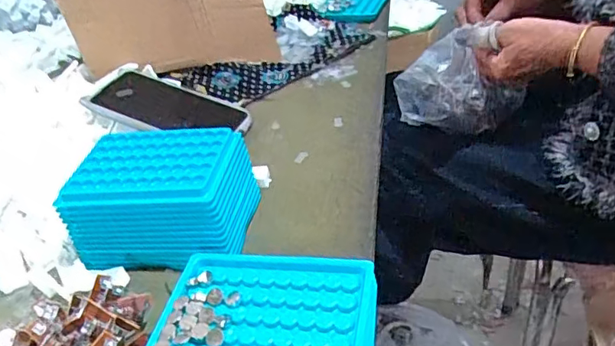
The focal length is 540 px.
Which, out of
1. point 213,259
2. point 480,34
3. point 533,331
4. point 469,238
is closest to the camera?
point 213,259

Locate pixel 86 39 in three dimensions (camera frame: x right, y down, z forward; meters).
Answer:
(-0.265, -0.160, 0.645)

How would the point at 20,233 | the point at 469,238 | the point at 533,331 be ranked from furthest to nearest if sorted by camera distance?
the point at 533,331, the point at 469,238, the point at 20,233

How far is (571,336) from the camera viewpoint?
1.110 meters

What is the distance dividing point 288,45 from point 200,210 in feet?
1.288

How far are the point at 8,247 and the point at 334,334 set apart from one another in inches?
12.05

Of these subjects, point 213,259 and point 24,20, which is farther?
point 24,20

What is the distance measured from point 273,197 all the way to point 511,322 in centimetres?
87.7

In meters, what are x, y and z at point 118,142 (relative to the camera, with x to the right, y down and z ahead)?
(-0.163, -0.026, 0.463)

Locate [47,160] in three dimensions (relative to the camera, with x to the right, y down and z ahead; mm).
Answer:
(-267, -13, 550)

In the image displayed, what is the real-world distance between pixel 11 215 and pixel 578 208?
579mm

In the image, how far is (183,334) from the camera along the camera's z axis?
333 millimetres

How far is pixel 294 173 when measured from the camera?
51.2 centimetres

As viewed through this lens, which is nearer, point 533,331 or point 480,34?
point 480,34

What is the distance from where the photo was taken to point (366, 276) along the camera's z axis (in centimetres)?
35.5

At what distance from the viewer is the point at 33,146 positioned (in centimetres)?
57.5

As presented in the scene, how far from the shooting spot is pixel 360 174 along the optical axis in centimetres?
49.0

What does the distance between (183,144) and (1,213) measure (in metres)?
0.196

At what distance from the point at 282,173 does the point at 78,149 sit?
218 mm

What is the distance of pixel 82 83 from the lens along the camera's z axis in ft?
2.104

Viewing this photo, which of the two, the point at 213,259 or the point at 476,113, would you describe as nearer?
the point at 213,259

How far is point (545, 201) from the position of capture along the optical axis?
61.0 centimetres

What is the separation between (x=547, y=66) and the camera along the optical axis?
0.562m
